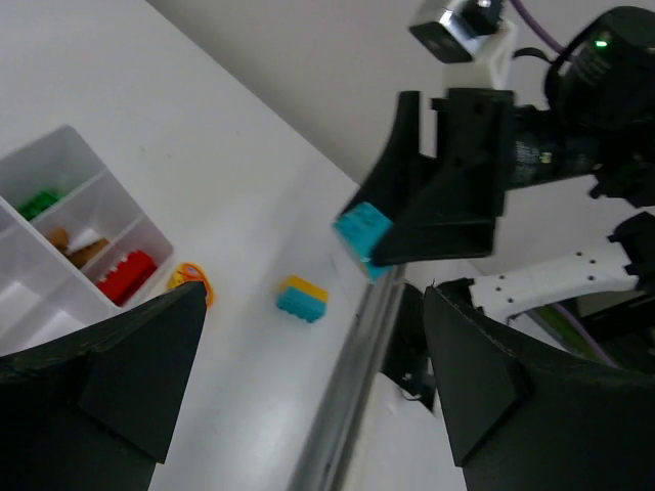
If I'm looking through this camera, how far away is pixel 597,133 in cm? 28.8 centimeters
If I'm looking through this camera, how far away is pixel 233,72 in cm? 81.8 centimeters
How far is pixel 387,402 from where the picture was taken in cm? 58.2 centimeters
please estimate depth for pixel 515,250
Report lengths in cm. 85.5 centimeters
